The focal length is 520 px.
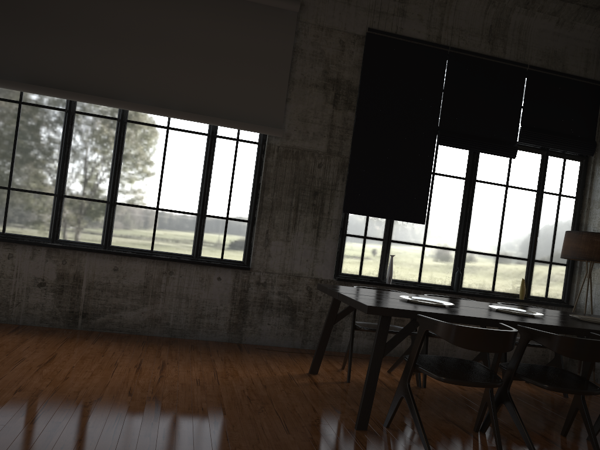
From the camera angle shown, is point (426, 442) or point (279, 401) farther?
point (279, 401)

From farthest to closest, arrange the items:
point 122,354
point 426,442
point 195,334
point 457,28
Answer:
point 457,28 > point 195,334 > point 122,354 > point 426,442

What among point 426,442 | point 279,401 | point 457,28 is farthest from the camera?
point 457,28

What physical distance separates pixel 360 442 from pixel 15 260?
4.63 metres

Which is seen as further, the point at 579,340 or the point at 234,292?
the point at 234,292

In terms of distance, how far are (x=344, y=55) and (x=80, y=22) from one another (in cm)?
331

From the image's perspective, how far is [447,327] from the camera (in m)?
3.82

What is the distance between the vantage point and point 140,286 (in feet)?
21.3

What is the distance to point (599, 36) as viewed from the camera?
774cm

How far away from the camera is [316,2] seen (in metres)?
6.85

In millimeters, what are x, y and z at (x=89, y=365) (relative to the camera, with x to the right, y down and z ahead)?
(-2001, 1177, 4947)

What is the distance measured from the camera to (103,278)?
6.39 metres

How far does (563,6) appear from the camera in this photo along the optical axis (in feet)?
24.3

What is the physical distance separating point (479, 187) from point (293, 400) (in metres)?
4.50

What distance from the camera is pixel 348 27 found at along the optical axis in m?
6.96

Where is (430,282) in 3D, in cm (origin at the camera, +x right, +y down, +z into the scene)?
(187, 58, 745)

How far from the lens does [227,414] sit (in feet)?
13.5

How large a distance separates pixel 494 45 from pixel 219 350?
5.69 m

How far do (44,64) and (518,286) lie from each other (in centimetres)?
705

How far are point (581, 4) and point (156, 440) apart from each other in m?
7.84

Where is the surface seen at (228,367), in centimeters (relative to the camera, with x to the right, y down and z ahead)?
(-76, 134, 552)

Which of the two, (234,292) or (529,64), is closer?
(234,292)

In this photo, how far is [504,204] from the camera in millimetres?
7654
